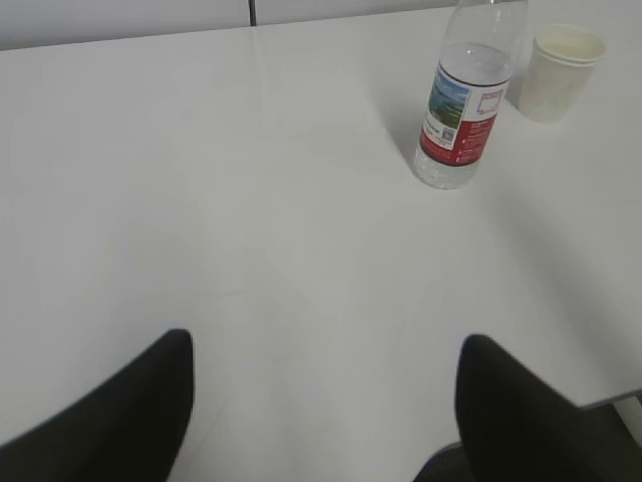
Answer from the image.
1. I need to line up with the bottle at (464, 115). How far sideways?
11.5 cm to the right, roughly.
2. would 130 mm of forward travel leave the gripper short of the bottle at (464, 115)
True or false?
true
